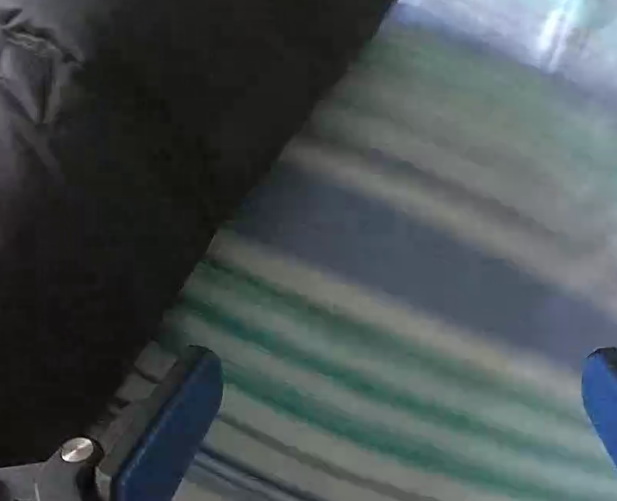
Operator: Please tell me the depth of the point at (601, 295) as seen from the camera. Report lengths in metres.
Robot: 0.247 metres
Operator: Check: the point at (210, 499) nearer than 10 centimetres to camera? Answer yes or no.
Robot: No
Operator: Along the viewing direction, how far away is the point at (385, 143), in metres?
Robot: 0.286 metres
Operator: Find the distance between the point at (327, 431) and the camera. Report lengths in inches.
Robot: 8.2 inches
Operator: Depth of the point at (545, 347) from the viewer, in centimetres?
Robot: 23.0 centimetres
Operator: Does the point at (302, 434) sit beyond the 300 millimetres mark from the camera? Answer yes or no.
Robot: No
